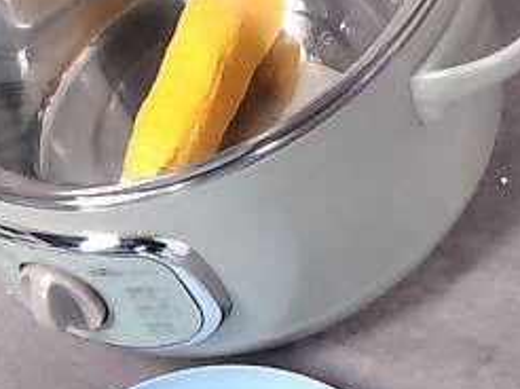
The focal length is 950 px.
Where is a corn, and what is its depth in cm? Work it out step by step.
Position in the image: (206, 66)
Opposite edges: (165, 54), (243, 96)
Size in the image = √((243 − 165)² + (96 − 54)²) = 89 px
Physical size ≈ 3.9 cm
Distance from the camera = focal length × physical size / size in the image = 950 × 3.9 / 89 = 41.6 cm
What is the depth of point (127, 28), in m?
0.492
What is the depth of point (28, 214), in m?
0.357
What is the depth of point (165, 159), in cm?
40.1
